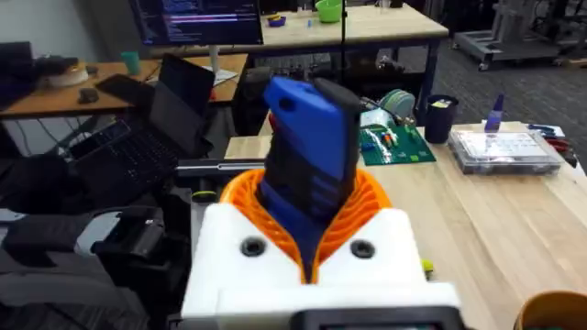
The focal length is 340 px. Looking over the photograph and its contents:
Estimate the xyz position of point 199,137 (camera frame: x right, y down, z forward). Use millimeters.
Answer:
(-238, -54, 815)

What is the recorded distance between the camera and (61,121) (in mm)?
2674

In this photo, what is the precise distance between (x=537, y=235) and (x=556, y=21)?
462.6 centimetres

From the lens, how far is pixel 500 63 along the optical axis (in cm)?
382.5

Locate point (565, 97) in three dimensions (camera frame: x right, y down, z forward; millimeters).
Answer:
(2405, -564, 3009)

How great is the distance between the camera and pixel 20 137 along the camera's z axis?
2292mm

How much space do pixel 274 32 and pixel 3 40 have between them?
65.81 inches

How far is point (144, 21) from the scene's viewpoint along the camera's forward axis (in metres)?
1.535

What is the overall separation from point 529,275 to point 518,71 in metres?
3.860

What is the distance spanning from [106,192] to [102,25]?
9.295 ft

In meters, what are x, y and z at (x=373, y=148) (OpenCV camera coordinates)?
(0.191, -0.031, 0.845)

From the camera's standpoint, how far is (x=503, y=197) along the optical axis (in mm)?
674

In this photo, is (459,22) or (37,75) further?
(459,22)

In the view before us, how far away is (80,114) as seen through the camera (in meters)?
1.388

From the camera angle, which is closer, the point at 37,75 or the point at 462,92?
the point at 37,75

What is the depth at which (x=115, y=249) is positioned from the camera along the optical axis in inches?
13.47

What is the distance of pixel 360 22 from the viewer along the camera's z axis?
2399 mm

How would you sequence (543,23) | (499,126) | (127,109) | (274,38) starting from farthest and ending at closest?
(543,23) > (274,38) > (127,109) > (499,126)

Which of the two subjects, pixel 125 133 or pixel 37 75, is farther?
pixel 37 75

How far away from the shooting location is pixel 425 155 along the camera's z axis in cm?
81.0

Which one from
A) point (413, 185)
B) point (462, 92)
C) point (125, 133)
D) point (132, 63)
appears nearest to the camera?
point (413, 185)

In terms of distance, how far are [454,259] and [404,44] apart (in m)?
1.895

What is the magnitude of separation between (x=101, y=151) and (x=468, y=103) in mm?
2993
